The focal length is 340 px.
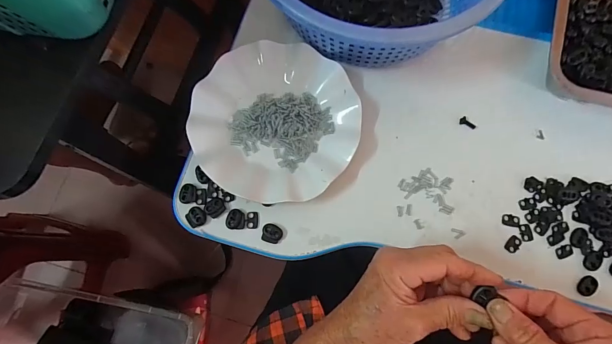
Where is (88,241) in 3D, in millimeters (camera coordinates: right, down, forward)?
(-538, 173, 844)

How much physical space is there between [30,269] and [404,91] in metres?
1.17

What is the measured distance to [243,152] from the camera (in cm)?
37.4

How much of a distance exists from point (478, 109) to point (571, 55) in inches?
4.22

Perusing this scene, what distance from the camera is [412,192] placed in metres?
0.36

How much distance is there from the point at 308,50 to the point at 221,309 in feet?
2.65

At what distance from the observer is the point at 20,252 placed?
626 mm

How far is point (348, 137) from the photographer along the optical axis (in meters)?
0.37

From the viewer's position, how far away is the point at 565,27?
36.2cm

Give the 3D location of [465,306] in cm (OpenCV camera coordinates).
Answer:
(12.3, 10.4, 25.9)

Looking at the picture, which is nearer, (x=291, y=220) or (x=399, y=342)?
(x=399, y=342)

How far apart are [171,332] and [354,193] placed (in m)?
0.48

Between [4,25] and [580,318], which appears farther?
[4,25]

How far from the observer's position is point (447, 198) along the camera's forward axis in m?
0.36

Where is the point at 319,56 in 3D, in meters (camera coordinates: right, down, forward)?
(0.015, -0.132, 0.389)

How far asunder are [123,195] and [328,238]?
1.00m

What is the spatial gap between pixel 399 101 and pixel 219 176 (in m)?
0.22

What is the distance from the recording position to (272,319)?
44.7cm

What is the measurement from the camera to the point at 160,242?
123.2cm

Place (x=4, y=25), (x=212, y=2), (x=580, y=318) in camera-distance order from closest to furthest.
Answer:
(x=580, y=318), (x=4, y=25), (x=212, y=2)

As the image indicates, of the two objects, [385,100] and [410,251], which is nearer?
[410,251]

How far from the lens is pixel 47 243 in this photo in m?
0.70

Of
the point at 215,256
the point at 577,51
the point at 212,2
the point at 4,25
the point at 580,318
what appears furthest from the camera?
the point at 215,256
